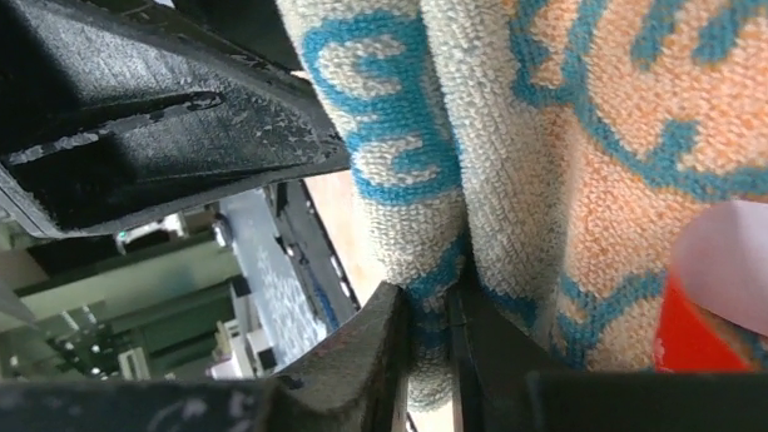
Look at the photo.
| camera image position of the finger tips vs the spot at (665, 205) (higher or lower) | Lower. |
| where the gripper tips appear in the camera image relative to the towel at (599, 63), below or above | Below. |
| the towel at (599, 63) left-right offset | Right by 2.9 cm. |
